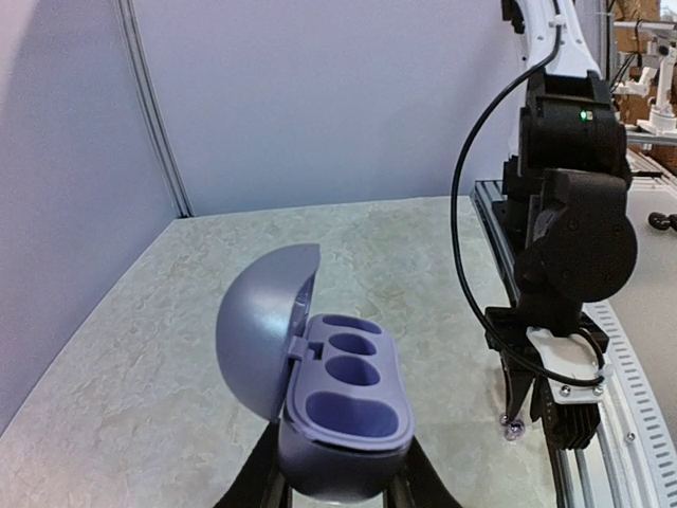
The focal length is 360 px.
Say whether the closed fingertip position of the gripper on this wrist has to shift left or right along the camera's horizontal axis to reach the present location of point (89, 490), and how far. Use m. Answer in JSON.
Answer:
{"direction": "left", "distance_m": 0.276}

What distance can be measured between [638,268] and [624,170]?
1.208 feet

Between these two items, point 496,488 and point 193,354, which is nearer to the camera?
point 496,488

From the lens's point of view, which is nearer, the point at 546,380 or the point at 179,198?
the point at 546,380

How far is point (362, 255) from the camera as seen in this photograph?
0.59 metres

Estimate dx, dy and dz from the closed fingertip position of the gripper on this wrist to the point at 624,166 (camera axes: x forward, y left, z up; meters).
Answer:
(0.103, -0.207, 0.112)

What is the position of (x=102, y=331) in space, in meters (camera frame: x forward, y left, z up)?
(0.512, 0.395, -0.140)

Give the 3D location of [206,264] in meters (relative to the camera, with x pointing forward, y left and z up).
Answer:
(0.641, 0.239, -0.028)

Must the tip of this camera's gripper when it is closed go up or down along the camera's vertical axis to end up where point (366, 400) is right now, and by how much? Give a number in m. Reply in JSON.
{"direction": "up", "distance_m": 0.022}

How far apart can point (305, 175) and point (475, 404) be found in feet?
2.05

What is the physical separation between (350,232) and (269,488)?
1.975 feet

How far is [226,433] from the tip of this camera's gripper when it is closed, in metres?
0.31

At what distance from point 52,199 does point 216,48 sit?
0.46m

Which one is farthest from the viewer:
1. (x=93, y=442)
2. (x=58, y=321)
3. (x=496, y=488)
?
(x=58, y=321)

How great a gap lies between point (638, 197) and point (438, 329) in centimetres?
61.1

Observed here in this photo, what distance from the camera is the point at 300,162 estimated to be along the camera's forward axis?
798 millimetres

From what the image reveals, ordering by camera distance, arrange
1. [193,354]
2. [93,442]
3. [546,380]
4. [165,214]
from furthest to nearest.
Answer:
[165,214] → [193,354] → [93,442] → [546,380]

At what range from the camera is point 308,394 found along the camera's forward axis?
0.218 feet

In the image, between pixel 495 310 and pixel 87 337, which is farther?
pixel 87 337

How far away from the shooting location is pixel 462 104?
2.187 feet

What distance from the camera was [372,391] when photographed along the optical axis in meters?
0.07

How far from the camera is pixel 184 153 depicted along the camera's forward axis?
2.725 feet

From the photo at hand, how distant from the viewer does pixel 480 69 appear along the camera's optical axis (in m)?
0.62

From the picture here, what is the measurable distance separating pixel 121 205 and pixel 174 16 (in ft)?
1.46

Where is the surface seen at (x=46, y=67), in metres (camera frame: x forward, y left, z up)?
(0.451, 0.529, 0.332)

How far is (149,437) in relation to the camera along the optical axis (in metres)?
0.34

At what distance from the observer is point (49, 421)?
35.5cm
